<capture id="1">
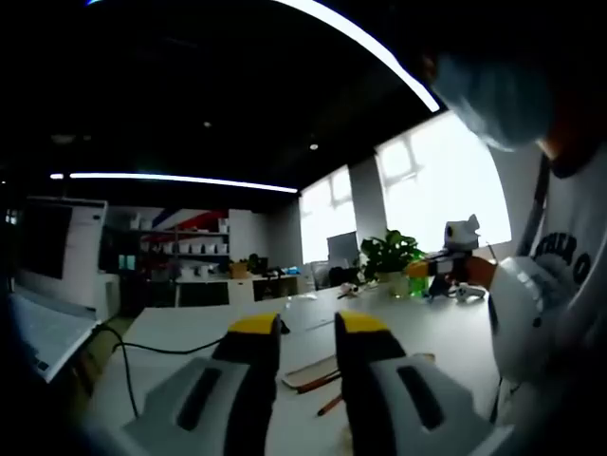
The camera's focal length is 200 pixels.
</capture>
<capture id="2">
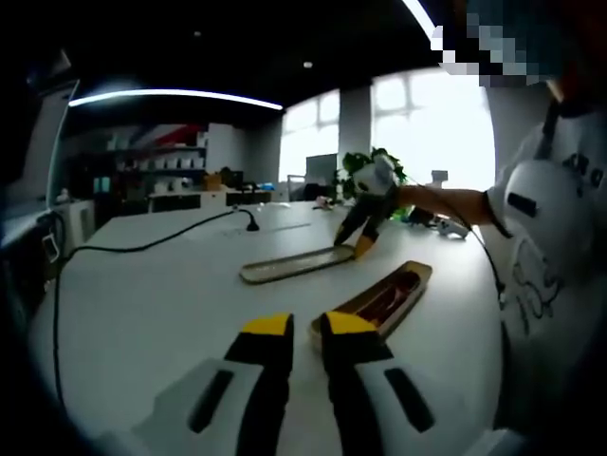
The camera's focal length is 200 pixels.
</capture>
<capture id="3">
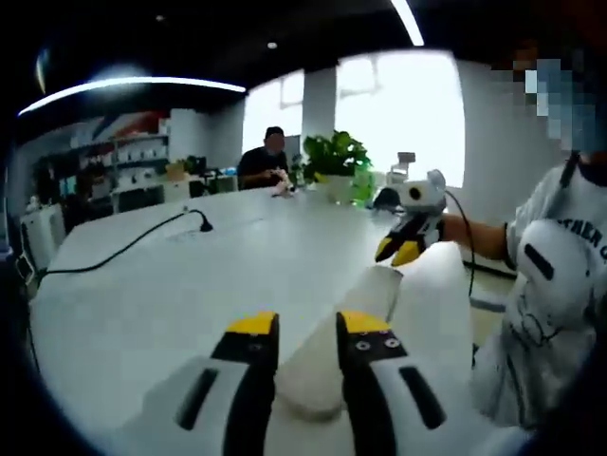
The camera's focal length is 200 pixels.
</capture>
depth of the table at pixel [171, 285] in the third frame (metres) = 0.24
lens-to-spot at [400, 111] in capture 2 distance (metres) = 2.28
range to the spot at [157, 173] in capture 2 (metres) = 3.58
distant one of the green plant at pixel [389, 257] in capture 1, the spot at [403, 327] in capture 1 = green plant at pixel [389, 257] in capture 1
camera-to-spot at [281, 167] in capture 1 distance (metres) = 3.99
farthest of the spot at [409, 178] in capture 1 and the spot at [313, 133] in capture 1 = spot at [313, 133] in capture 1
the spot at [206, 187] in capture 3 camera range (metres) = 2.75
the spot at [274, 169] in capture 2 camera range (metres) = 4.59
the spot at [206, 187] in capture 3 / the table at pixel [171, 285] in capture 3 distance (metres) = 2.95
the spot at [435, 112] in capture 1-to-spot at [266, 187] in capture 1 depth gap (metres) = 2.12
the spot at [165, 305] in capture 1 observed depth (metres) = 3.10
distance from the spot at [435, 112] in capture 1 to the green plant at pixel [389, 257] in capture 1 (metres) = 2.45
